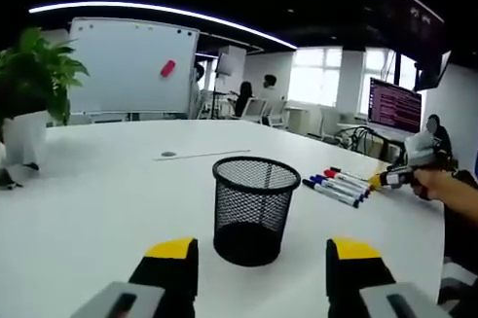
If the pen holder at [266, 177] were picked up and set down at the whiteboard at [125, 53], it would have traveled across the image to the left.
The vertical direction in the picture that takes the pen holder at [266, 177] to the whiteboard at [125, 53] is up.
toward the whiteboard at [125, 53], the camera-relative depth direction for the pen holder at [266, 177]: farther
